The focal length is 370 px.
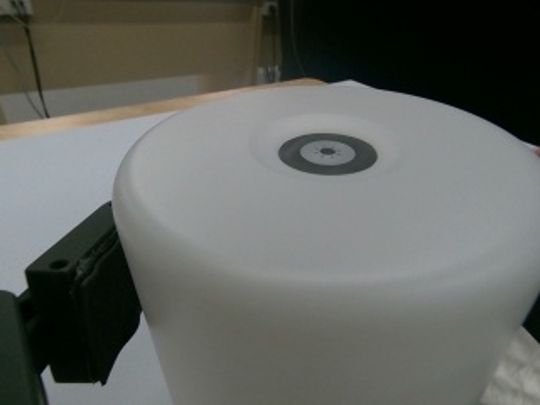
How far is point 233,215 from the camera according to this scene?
57mm

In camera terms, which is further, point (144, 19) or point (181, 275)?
point (144, 19)

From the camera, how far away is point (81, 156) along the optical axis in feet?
1.086

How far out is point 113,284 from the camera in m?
0.076

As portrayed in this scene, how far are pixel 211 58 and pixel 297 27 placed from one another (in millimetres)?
515

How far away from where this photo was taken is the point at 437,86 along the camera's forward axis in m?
1.052

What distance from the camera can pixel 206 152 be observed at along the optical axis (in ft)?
0.236

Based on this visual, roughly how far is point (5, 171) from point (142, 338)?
0.211 m

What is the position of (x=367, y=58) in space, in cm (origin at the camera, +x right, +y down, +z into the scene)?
(33.2, -49.2, 123.4)

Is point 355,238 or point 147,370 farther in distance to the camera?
point 147,370

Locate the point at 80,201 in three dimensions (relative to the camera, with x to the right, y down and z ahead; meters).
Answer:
(-0.142, -0.001, 0.275)

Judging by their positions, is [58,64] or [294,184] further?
[58,64]

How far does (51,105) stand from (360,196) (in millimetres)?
1703

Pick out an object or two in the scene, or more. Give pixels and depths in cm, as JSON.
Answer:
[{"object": "cup", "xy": [343, 253], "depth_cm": 5.1}]

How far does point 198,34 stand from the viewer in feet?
5.576

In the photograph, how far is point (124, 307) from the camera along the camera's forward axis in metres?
0.081

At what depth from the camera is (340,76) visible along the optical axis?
1.361 metres

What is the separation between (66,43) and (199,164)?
5.363 feet
